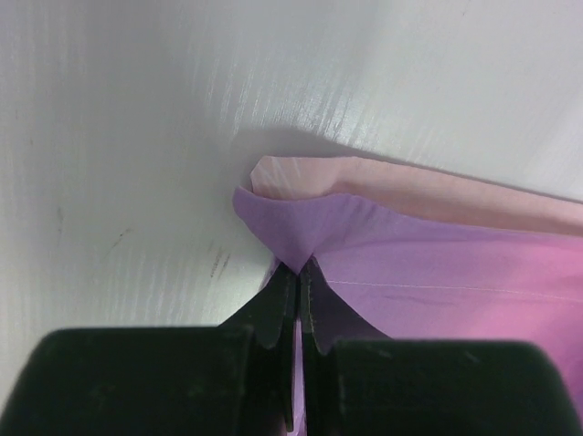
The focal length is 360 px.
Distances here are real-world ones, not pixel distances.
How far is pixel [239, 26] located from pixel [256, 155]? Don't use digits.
Four centimetres.

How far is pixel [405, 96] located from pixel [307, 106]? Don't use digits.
Four centimetres.

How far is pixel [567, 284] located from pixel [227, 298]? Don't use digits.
Nineteen centimetres.

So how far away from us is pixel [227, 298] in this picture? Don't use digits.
Fifteen centimetres.

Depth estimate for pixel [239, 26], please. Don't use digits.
Ten centimetres.

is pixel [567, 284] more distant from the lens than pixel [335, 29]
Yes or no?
Yes.

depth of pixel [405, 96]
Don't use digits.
Twelve centimetres.

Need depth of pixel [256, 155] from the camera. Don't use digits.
Twelve centimetres.

